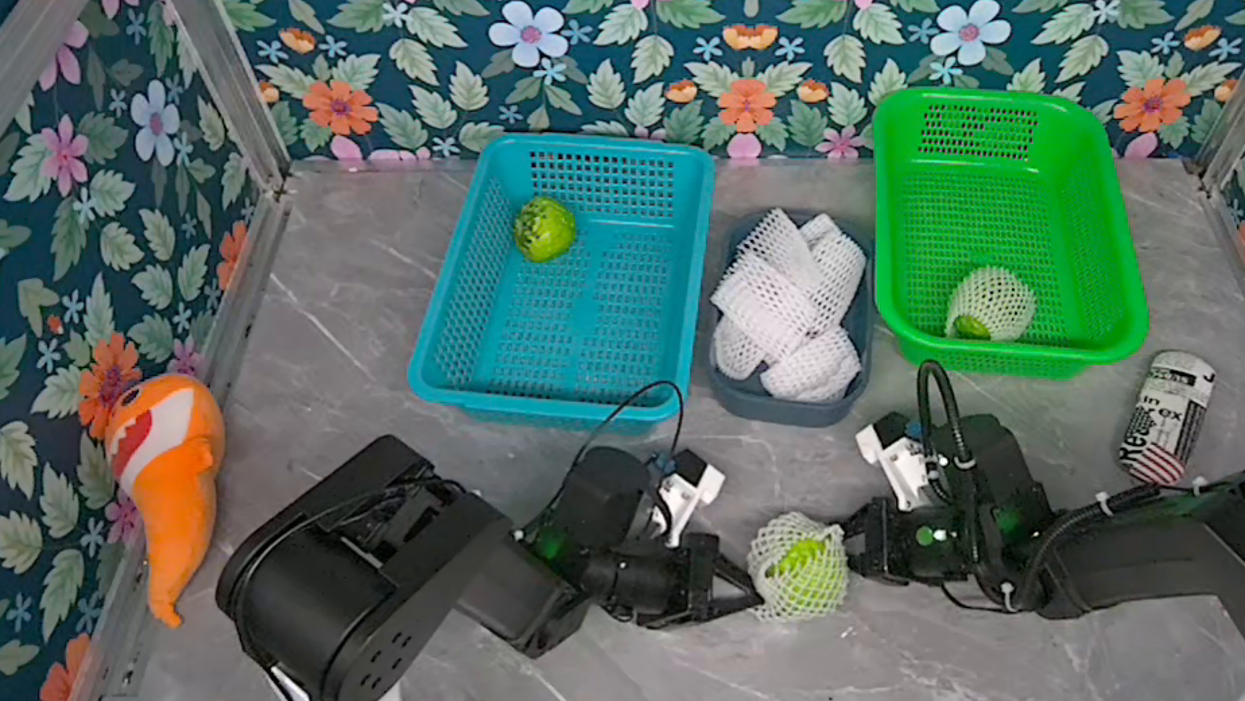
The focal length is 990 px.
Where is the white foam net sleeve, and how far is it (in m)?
(1007, 305), 0.999 m
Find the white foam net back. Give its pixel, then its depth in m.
(783, 299), 1.028 m
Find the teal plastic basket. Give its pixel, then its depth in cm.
(611, 328), 106.6 cm
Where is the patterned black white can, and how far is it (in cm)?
(1172, 388), 99.0 cm
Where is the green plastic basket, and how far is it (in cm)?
(1004, 243), 113.7 cm
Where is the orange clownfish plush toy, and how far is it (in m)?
(167, 437), 0.904 m
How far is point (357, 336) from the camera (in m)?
1.071
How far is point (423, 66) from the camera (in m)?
1.145
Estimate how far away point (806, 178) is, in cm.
122.0
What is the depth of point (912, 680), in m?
0.847
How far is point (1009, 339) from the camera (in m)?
0.996
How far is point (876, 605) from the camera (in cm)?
89.0
